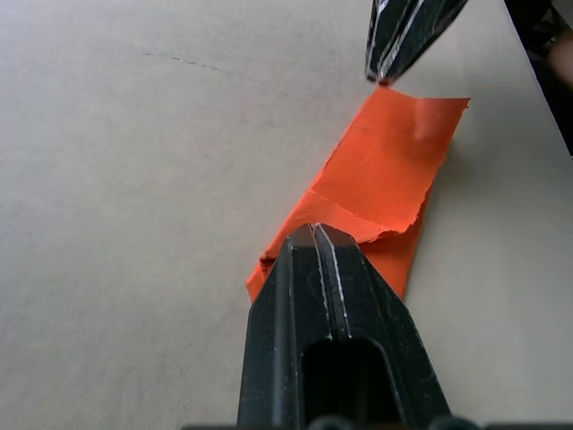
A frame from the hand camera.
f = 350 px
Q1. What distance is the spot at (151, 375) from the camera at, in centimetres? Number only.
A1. 8.0

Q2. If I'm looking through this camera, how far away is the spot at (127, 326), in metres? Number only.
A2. 0.085

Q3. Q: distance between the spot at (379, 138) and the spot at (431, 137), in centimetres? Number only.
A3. 2.4

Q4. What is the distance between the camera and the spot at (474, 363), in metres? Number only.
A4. 0.098

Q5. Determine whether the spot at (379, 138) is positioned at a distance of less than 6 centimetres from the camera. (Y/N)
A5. N.

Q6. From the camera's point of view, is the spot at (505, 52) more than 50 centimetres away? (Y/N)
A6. N.

